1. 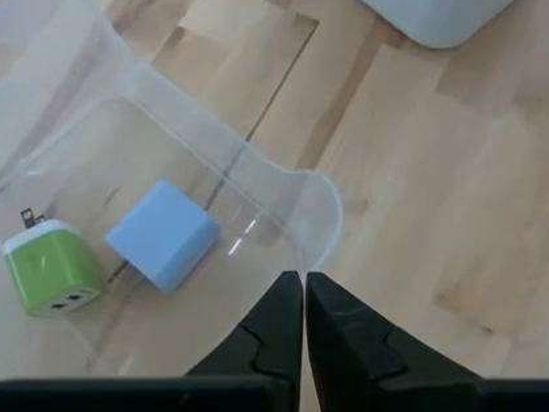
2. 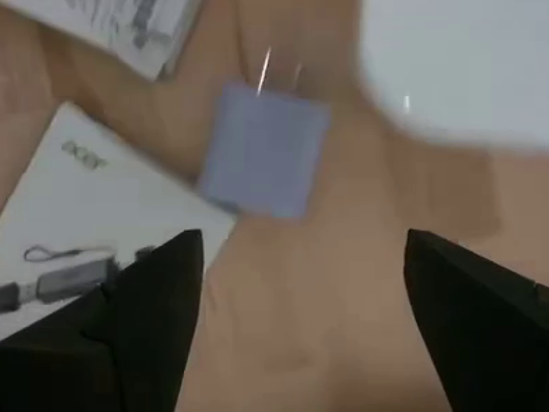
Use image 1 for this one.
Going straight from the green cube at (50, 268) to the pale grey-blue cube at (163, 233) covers 6 cm.
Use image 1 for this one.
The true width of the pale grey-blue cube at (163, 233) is 4 cm.
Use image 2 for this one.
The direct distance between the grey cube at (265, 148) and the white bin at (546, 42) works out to 12 cm.
